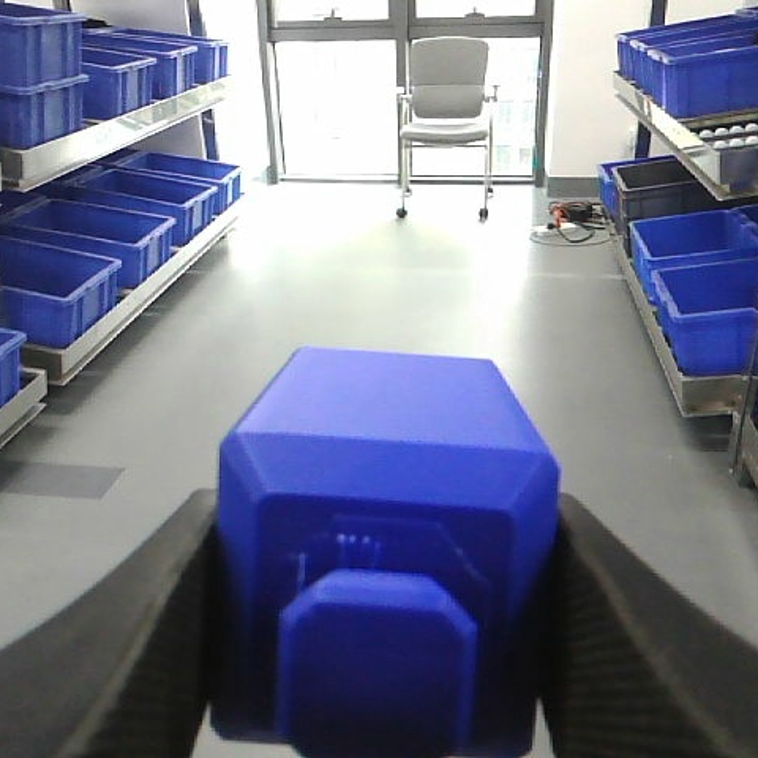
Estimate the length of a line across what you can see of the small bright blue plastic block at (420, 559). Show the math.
Real span: about 4.3 cm
Edge pixels: (215, 545), (550, 568)
Apparent span = sqrt((550 - 215)^2 + (568 - 545)^2) = 336 px
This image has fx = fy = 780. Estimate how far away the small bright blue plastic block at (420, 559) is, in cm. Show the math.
Distance = focal length * real span / apparent span = 780 * 4.3 / 336 = 10.0 cm
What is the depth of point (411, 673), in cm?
8.8
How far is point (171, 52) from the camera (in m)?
2.763
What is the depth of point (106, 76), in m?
2.327
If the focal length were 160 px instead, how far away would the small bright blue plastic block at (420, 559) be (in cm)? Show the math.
Distance = focal length * real span / apparent span = 160 * 4.3 / 336 = 2.0 cm
